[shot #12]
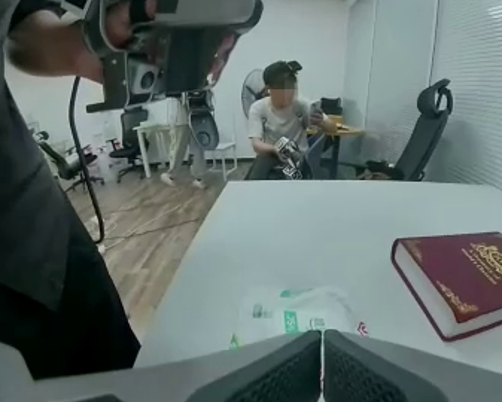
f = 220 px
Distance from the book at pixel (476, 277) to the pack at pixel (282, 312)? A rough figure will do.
Roughly 228 millimetres.

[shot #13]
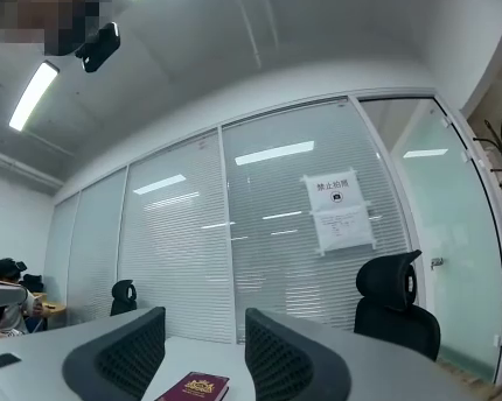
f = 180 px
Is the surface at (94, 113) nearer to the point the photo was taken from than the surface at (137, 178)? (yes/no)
No.

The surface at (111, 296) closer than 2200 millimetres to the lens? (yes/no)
Yes.

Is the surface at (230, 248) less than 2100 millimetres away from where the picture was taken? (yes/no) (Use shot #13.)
Yes.

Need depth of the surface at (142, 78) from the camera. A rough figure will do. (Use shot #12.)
Roughly 200 millimetres.

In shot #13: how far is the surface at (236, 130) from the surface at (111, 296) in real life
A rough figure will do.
Roughly 1828 millimetres.

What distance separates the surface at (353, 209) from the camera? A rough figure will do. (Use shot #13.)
Roughly 1005 millimetres.

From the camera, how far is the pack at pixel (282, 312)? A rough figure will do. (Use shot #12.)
Roughly 192 millimetres.

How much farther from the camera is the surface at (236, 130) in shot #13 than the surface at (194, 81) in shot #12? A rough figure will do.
1200 millimetres.

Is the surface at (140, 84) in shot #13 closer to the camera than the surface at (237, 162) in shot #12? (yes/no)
Yes.

